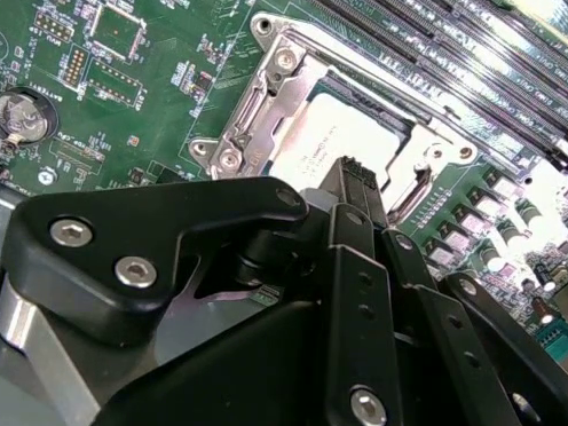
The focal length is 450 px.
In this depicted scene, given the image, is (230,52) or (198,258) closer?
(198,258)

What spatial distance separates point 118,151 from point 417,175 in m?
0.126

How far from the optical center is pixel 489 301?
0.115 m

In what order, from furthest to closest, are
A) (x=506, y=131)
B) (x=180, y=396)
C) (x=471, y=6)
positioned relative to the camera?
(x=506, y=131) > (x=471, y=6) > (x=180, y=396)

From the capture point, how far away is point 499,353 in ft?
0.336

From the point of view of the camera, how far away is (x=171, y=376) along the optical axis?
0.065m

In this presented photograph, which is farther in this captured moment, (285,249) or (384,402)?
(285,249)

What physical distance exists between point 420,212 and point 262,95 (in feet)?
0.282

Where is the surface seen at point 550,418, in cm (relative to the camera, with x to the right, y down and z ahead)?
(5.5, 4.3, 8.9)

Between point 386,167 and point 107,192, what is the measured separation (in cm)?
12.1

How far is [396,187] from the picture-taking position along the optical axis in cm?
18.4

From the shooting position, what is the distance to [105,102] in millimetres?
183

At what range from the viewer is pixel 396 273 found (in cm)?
11.0

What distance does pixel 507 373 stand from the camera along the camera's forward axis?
10.0cm

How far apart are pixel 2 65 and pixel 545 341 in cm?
27.8

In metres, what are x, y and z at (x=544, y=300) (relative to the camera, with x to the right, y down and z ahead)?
(0.131, 0.044, 0.219)

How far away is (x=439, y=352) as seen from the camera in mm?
83

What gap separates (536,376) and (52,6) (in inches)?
7.49

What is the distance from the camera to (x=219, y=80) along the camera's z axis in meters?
0.175

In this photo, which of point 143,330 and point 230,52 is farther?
point 230,52

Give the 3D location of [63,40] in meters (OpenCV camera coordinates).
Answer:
(-0.082, -0.064, 0.172)

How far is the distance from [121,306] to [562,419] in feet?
0.283

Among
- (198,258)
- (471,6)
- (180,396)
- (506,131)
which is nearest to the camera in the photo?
(180,396)
